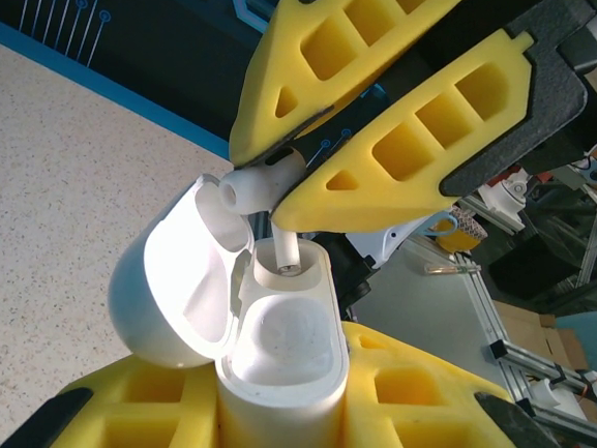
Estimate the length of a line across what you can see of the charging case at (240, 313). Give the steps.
Physical size ≈ 4.2 cm
Endpoints: (151, 223), (340, 413)
Size in the image = √((340 - 151)² + (413 - 223)²) = 268 px
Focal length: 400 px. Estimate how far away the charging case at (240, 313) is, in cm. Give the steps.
Distance from the camera = focal length · physical size / size in the image = 400 · 4.2 / 268 = 6.3 cm
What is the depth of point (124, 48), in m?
0.66
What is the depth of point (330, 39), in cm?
9.0
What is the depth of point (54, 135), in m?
0.53
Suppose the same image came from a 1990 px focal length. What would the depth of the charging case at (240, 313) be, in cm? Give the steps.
Distance from the camera = focal length · physical size / size in the image = 1990 · 4.2 / 268 = 31.2 cm
